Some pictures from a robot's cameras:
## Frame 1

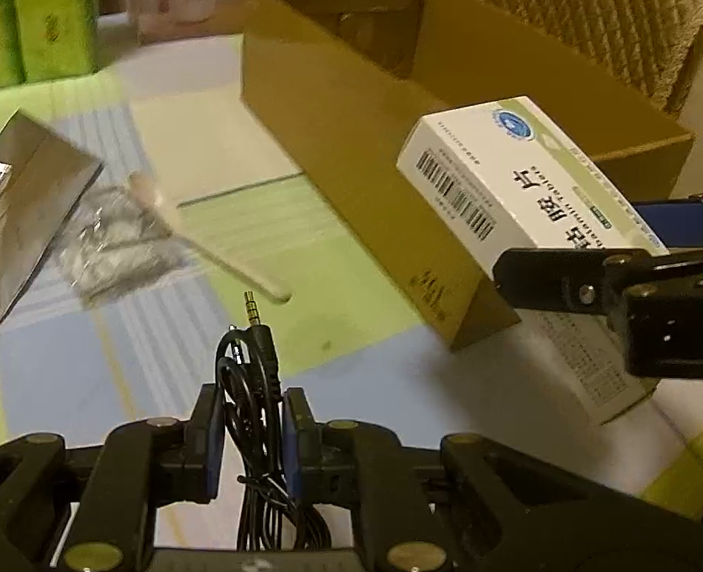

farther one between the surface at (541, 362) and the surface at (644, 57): surface at (644, 57)
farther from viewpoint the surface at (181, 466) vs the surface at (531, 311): surface at (531, 311)
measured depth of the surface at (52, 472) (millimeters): 80
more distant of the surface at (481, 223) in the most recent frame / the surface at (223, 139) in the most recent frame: surface at (223, 139) in the most recent frame
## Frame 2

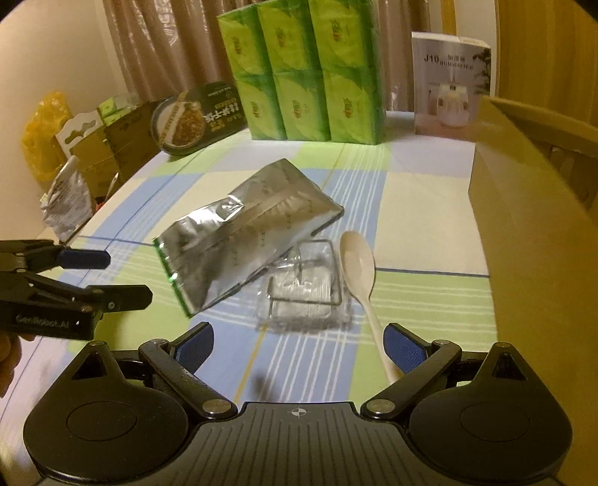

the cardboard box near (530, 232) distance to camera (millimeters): 129
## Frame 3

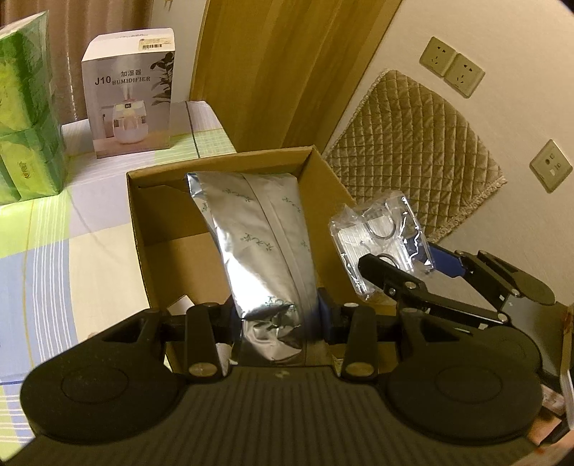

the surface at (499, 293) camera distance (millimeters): 140
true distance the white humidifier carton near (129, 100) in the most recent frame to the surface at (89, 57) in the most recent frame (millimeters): 96
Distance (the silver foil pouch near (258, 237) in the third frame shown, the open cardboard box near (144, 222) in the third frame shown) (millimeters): 212
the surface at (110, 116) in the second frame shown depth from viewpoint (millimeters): 1047
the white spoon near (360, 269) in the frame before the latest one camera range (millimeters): 243
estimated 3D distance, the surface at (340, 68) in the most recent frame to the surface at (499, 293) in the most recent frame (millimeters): 696
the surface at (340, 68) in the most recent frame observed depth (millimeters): 636
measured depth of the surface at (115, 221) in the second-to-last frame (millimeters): 394
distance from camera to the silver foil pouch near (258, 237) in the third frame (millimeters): 114
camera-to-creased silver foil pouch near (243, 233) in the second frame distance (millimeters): 245
